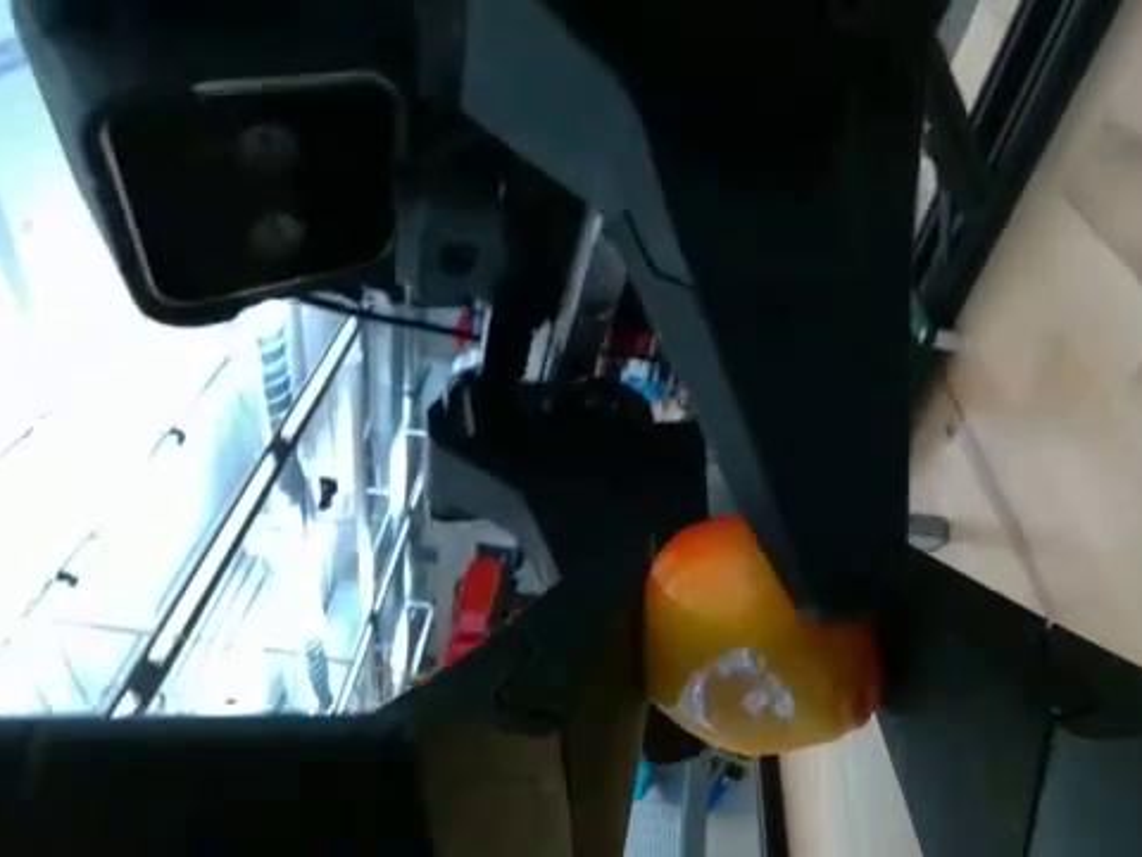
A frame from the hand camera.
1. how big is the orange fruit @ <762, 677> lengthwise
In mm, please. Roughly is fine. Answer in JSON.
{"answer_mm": 29}
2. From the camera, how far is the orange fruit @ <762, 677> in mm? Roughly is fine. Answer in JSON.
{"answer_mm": 86}
